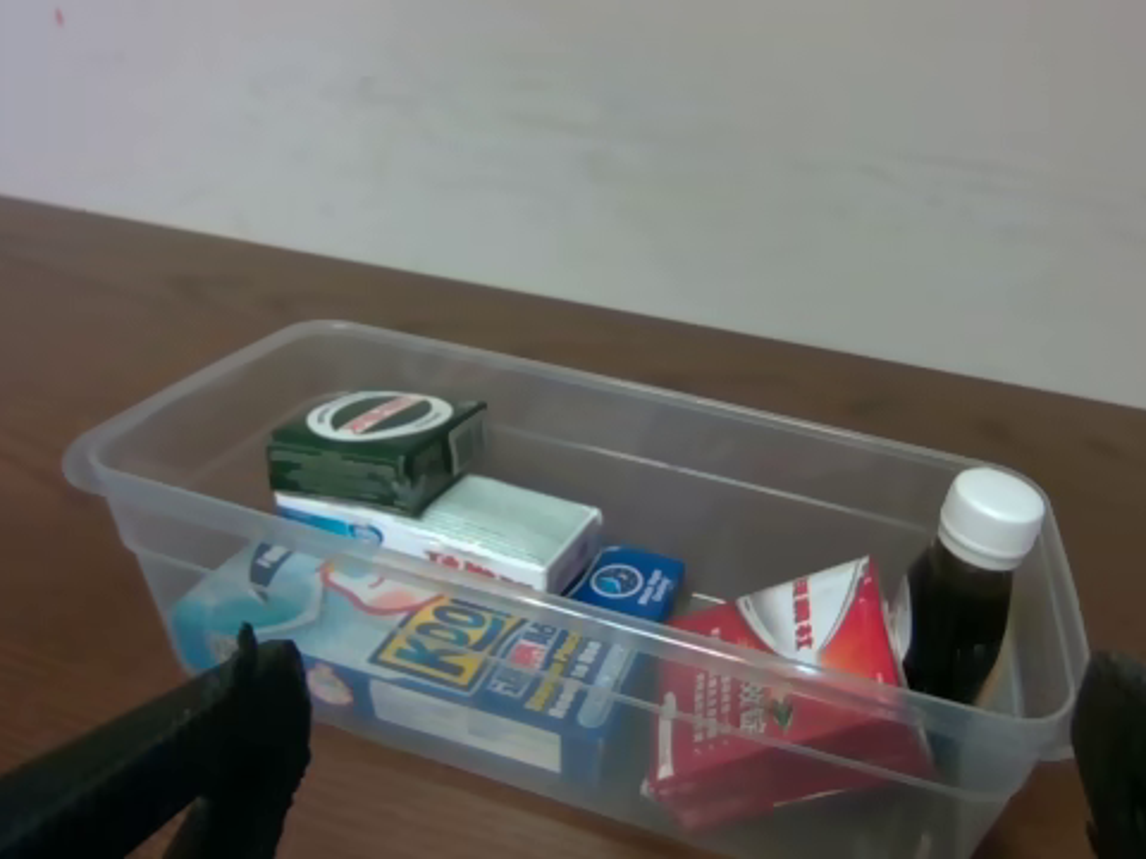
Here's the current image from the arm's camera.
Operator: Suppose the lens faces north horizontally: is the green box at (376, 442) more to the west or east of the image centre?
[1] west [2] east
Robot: 1
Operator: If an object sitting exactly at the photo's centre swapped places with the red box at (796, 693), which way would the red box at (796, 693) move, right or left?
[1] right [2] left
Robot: 2
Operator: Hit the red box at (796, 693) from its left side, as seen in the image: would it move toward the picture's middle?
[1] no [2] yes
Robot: 1
